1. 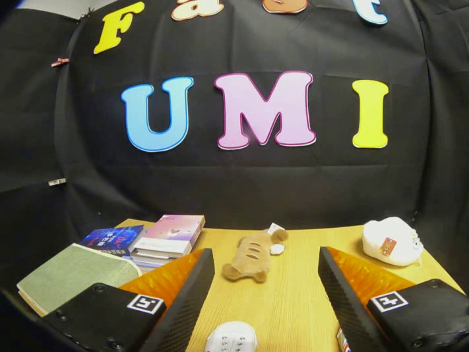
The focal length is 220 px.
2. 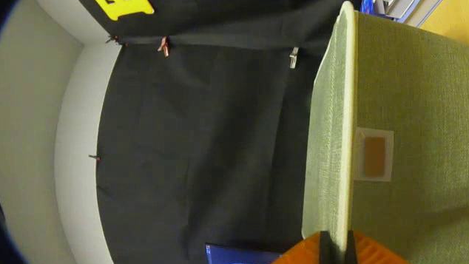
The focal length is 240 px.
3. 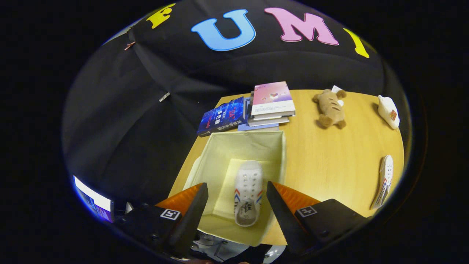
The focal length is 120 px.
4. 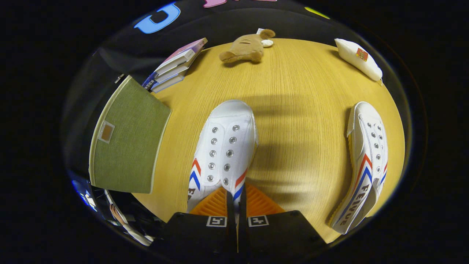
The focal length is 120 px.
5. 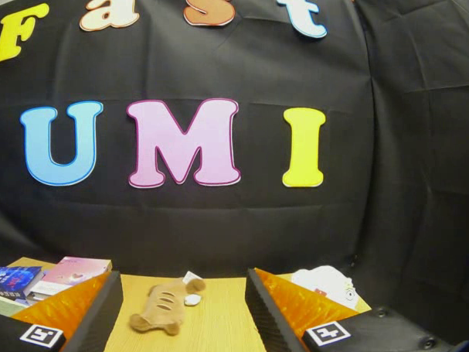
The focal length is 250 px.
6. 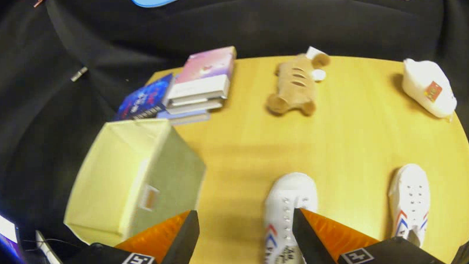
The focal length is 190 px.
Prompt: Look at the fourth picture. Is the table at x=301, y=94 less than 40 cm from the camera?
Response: yes

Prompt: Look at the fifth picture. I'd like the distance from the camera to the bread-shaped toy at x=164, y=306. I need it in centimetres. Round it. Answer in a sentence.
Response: The bread-shaped toy at x=164, y=306 sits about 48 cm away.

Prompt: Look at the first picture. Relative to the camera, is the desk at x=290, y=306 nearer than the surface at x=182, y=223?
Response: yes

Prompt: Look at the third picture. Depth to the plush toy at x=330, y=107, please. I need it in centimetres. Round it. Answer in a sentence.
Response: It's about 35 cm away.

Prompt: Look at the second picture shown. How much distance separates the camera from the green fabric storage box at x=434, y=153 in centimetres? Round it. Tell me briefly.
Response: Looks like 14 cm.

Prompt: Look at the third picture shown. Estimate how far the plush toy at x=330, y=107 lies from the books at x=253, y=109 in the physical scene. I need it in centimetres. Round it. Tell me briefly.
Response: approx 32 cm

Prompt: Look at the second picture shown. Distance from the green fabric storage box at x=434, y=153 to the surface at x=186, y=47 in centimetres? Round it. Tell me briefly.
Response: approx 129 cm

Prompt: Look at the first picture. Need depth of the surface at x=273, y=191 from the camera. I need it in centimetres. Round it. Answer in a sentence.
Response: Its depth is about 80 cm.

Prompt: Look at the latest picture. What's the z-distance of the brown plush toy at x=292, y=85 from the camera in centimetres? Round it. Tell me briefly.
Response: Close to 43 cm.

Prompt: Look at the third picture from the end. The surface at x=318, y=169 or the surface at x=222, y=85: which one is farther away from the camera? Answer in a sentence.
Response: I'd go with the surface at x=222, y=85.

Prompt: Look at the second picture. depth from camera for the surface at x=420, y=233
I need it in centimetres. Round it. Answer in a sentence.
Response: The surface at x=420, y=233 sits about 13 cm away.

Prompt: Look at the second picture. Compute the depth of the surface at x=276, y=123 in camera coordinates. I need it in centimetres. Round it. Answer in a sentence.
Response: The surface at x=276, y=123 sits about 105 cm away.

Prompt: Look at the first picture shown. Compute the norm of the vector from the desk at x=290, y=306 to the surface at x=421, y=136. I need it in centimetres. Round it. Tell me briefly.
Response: ~91 cm

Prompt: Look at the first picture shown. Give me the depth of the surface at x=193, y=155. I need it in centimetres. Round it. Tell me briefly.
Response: Somewhere near 82 cm.

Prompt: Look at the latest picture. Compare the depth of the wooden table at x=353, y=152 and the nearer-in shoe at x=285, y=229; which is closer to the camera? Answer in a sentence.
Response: The nearer-in shoe is the nearer one.

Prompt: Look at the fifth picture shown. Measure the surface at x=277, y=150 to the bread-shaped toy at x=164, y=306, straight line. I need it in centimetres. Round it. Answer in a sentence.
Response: It comes to 64 cm.

